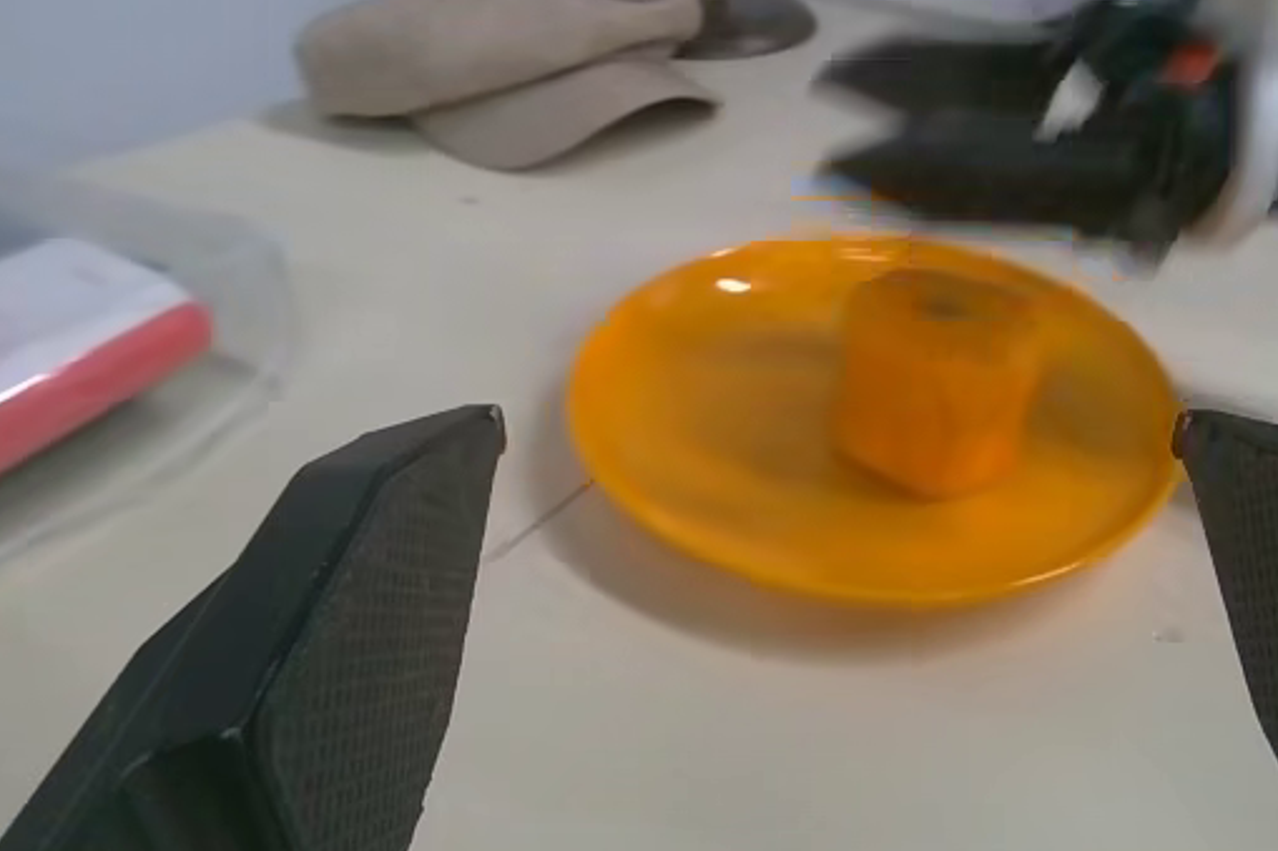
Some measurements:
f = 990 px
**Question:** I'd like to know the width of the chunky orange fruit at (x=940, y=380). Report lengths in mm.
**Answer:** roughly 60 millimetres

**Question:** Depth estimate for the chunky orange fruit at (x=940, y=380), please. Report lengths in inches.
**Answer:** roughly 10.8 inches

